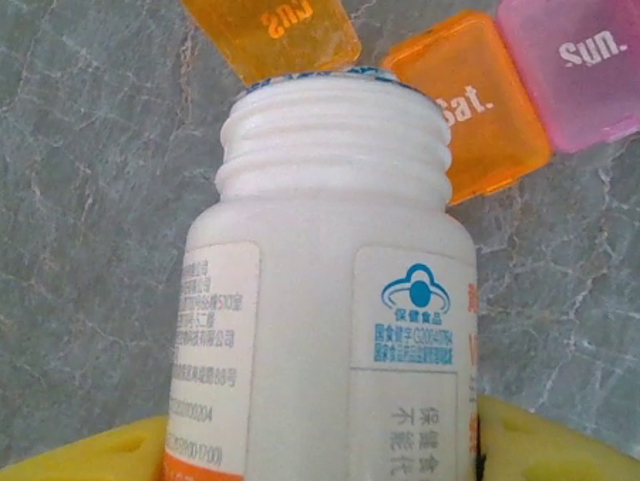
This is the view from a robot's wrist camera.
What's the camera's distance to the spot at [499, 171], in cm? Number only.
12.7

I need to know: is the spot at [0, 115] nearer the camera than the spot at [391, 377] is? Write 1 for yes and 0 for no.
0

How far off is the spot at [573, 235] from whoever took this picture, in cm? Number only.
14.6

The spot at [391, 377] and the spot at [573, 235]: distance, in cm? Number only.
10.2

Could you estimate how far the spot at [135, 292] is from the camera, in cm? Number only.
17.5

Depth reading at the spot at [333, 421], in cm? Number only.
6.2

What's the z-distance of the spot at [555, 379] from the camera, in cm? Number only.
15.0

